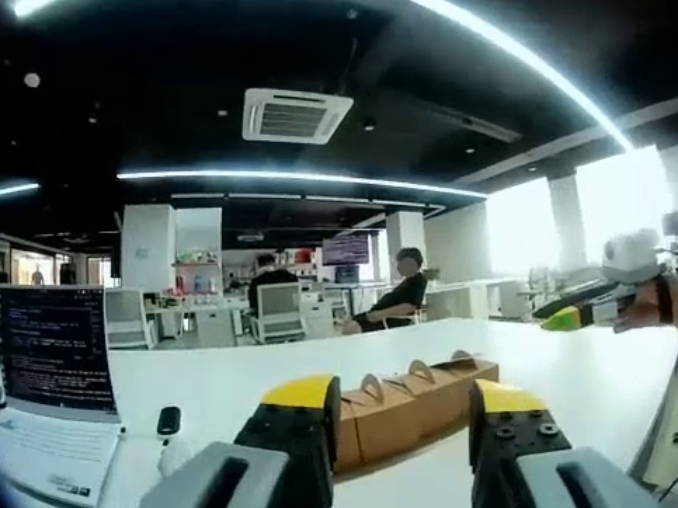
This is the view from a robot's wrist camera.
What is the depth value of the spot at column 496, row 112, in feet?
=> 9.2
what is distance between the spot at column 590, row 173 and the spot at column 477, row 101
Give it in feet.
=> 8.3
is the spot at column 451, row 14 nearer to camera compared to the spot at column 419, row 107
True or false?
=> true
